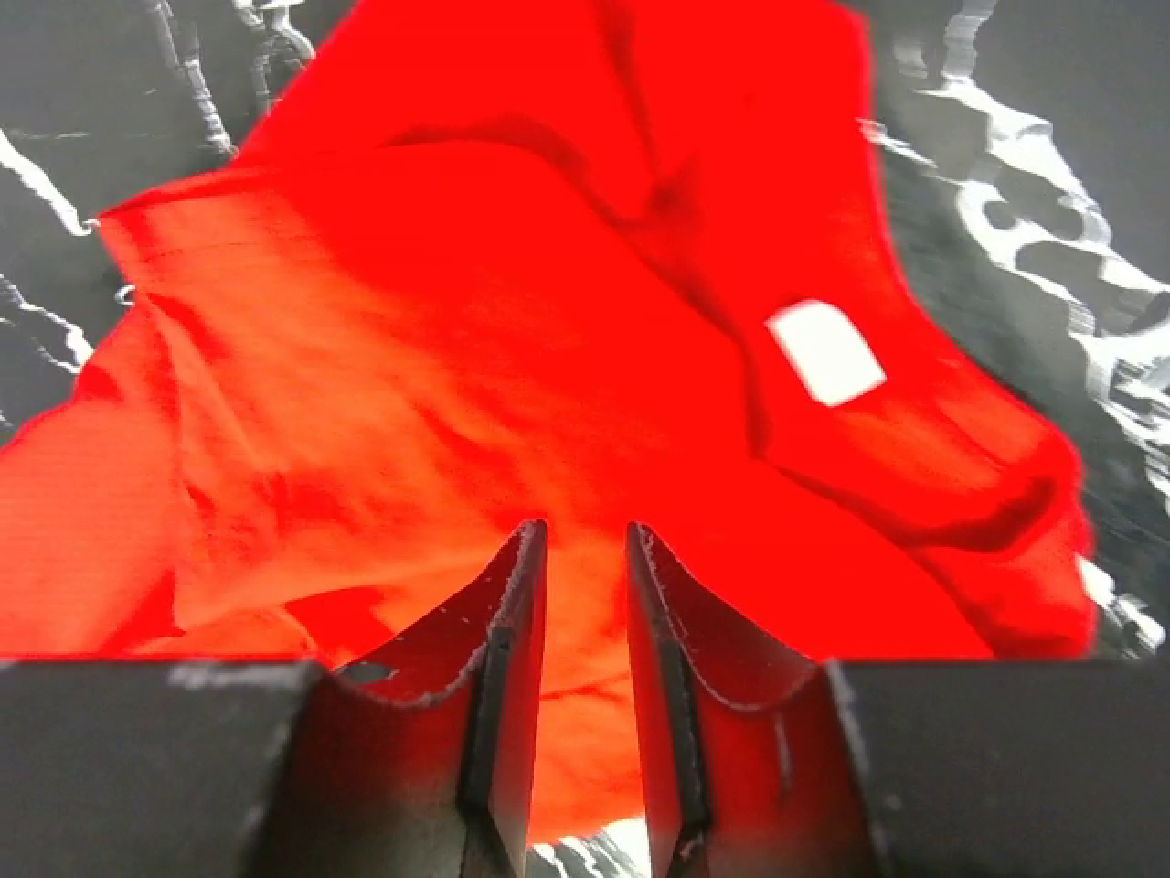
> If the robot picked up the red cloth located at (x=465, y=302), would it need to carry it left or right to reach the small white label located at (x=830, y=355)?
right
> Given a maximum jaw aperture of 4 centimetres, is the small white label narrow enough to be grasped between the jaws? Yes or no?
yes
